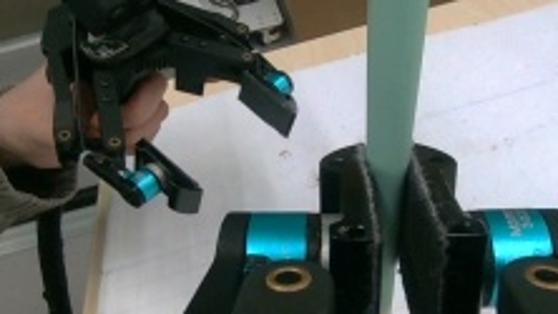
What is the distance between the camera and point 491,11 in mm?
597

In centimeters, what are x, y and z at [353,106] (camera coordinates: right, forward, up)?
(6.6, 47.7, 4.4)

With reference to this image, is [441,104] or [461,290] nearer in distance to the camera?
[461,290]

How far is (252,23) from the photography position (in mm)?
2049

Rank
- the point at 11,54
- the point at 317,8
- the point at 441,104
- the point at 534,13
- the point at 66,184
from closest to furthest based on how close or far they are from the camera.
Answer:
the point at 66,184 → the point at 441,104 → the point at 534,13 → the point at 317,8 → the point at 11,54

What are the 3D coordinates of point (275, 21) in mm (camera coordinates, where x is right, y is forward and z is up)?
(-8, 2034, 499)

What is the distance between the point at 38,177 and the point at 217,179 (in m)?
0.126

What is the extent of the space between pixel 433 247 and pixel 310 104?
416 millimetres

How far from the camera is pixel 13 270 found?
144.9cm

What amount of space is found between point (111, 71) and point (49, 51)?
31mm

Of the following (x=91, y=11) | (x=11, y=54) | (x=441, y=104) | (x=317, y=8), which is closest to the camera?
(x=91, y=11)

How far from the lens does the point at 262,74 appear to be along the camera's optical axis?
329mm

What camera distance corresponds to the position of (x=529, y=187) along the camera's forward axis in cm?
35.2

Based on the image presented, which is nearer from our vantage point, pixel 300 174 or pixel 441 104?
pixel 300 174

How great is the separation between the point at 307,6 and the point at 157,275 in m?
1.658

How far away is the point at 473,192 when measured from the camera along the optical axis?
361 mm

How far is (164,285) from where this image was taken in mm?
360

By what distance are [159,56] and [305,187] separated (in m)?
0.149

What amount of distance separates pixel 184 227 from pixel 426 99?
22.7 centimetres

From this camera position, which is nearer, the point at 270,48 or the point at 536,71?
the point at 536,71

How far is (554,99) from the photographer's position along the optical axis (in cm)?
42.0

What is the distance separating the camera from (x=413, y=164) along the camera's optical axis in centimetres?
10.1

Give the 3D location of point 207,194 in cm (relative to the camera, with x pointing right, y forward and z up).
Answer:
(-5.4, 42.4, -2.9)
